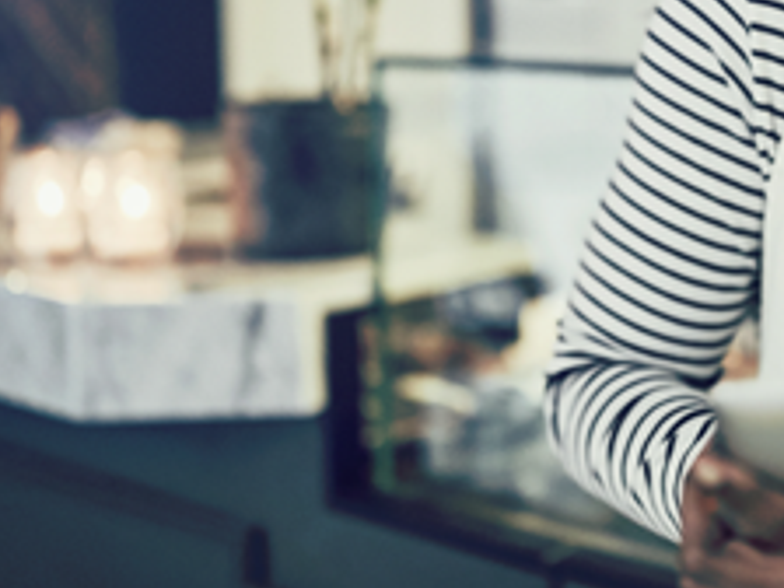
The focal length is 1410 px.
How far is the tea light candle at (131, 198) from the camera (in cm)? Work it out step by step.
Edges: (131, 148), (131, 261)
Actual size ≈ 15.1 cm
Size in the image = 261 - 148 = 113 px
Depth = focal length * actual size / size in the image = 1410 * 15.1 / 113 = 188.4 cm
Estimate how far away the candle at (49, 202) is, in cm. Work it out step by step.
Edges: (44, 146), (44, 258)
Actual size ≈ 15.2 cm
Size in the image = 258 - 146 = 112 px
Depth = focal length * actual size / size in the image = 1410 * 15.2 / 112 = 191.4 cm
